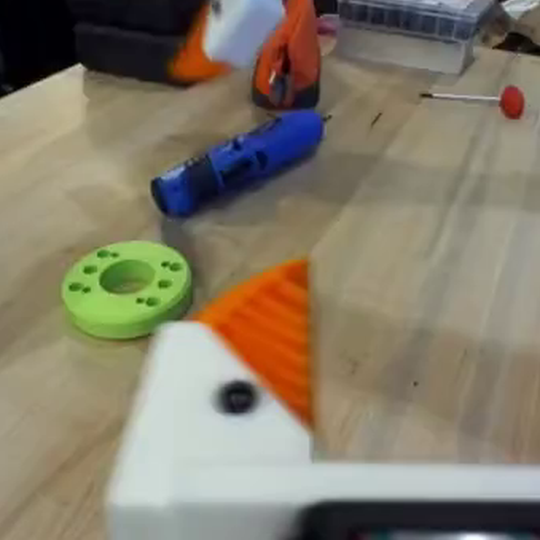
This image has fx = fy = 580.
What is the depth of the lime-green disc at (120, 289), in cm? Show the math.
Actual span ≈ 8.8 cm
Edges: (62, 289), (190, 289)
Apparent span = 190 − 62 = 128 px
Distance = focal length × actual span / apparent span = 580 × 8.8 / 128 = 39.9 cm
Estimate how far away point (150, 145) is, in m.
0.61
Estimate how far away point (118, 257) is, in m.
0.43
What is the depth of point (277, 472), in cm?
12.7
